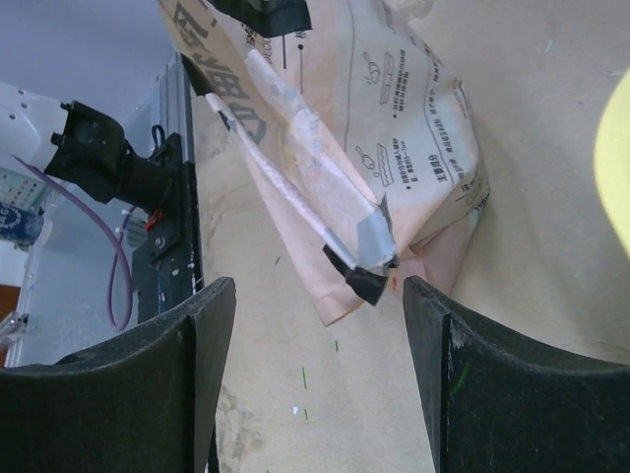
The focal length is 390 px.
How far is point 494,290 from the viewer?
235 mm

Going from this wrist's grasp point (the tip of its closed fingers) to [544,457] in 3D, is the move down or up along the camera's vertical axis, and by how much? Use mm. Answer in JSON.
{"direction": "down", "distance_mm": 19}

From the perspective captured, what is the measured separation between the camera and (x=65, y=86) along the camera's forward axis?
669 mm

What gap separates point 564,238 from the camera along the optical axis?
21.9 cm

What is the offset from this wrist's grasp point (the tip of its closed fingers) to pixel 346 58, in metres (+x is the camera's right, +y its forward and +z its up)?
(0.013, 0.026, 0.099)

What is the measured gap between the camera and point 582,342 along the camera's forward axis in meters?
0.199

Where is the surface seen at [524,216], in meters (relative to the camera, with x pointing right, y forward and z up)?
(0.125, 0.237, 0.016)

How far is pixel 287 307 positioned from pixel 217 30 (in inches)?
9.55

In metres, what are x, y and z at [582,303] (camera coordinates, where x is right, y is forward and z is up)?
(0.139, 0.204, -0.033)

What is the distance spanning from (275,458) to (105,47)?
67.3 cm

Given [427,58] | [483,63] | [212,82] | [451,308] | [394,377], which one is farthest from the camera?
[483,63]

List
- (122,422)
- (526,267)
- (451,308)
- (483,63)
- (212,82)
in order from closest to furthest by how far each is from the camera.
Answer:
(122,422), (451,308), (212,82), (526,267), (483,63)

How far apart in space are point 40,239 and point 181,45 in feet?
2.942

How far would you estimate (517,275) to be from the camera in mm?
229

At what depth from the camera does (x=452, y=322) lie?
0.316ft

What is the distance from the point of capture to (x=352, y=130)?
17.9 centimetres

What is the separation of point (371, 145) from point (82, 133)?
1.260 ft

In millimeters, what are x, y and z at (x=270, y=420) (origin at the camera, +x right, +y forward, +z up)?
(-42, 313, -145)

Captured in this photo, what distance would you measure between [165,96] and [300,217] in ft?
2.061

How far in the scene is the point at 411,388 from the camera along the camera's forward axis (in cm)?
24.8

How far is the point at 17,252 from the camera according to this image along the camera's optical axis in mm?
887

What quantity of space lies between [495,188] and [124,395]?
24.6 cm

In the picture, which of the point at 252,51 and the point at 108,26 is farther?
the point at 108,26

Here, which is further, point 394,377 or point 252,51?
point 394,377

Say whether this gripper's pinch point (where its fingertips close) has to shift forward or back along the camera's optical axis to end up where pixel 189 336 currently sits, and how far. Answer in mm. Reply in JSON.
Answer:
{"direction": "back", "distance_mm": 53}

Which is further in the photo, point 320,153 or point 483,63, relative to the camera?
point 483,63

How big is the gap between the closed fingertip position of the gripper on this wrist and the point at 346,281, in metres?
0.020
